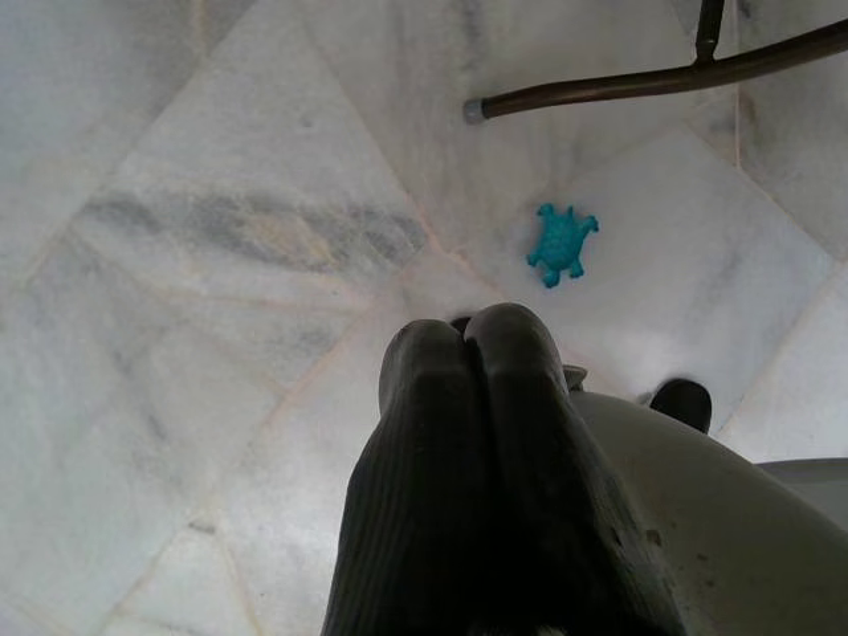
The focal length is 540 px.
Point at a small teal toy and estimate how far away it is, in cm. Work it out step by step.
Position in the image: (563, 231)
Edge pixels: (552, 286), (571, 205)
Apparent size = √((571 − 552)² + (286 − 205)²) = 83 px
True size ≈ 9.9 cm
Depth = focal length × true size / apparent size = 540 × 9.9 / 83 = 64.4 cm
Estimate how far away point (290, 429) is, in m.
0.648
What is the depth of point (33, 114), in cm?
65.5
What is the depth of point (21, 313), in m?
0.658
